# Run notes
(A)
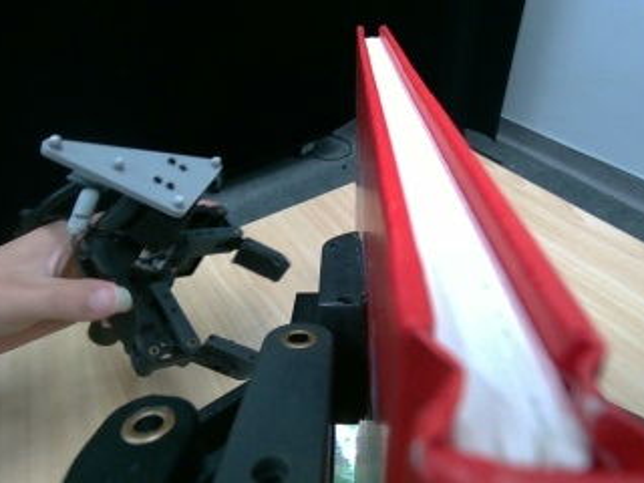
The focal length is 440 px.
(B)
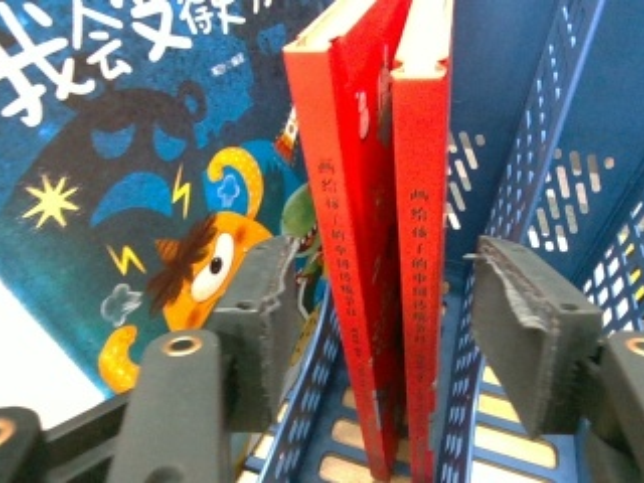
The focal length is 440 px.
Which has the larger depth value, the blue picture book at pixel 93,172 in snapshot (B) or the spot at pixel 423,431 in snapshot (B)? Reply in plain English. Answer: The spot at pixel 423,431 in snapshot (B) is deeper.
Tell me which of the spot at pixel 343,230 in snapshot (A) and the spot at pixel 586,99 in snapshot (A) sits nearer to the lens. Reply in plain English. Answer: It looks like the spot at pixel 343,230 in snapshot (A) is nearer.
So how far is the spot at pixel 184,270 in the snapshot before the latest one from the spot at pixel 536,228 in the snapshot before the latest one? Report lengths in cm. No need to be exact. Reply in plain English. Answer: Roughly 36cm.
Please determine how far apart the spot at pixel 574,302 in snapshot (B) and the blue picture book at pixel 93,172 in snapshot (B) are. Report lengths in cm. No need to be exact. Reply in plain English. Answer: Roughly 15cm.
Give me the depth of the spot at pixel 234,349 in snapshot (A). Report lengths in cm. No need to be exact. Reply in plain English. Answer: That's 26cm.
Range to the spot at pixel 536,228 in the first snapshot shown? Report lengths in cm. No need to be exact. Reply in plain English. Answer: I'd estimate 45cm.
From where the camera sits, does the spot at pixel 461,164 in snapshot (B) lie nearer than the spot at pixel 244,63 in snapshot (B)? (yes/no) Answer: no
